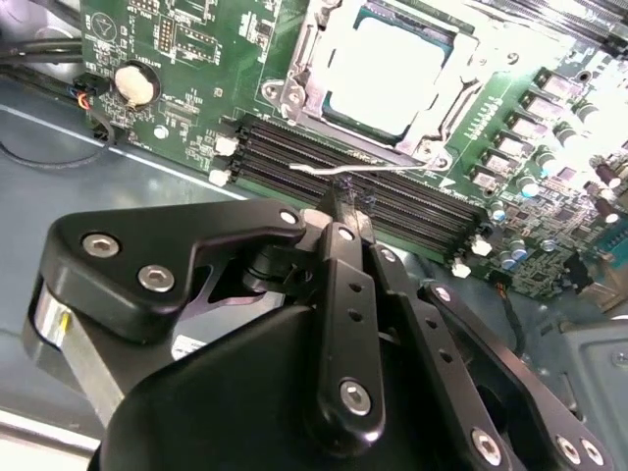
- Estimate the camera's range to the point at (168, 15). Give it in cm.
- 17.6 cm
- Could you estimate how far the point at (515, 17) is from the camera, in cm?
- 15.4 cm
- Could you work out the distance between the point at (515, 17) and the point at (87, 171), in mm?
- 212 mm
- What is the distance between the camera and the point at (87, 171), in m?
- 0.203 m
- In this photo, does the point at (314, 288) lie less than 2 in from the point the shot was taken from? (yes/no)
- no
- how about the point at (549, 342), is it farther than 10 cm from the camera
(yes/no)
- yes
